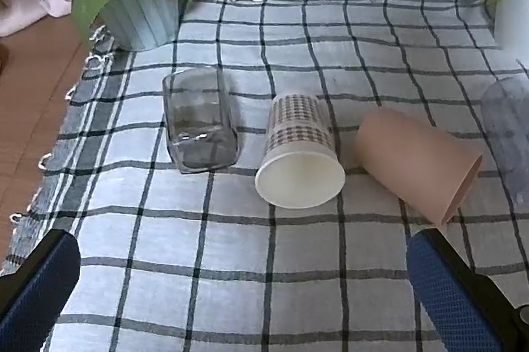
1. For a 2.6 centimeters opening, is the white cup at pixel (x=299, y=175) narrow enough? Yes or no?
no
2. Need depth of the white cup at pixel (x=299, y=175) from the camera. Report lengths in cm.
32.6
3. Check the length of the white cup at pixel (x=299, y=175). Report lengths in cm.
10.1
4. Estimate the distance from the camera to the checked cloth. Report lengths in cm.
27.7
5. Estimate the true distance between the checked cloth at pixel (x=227, y=330) and the tan cup at pixel (x=429, y=169). Report lengths in cm.
20.2
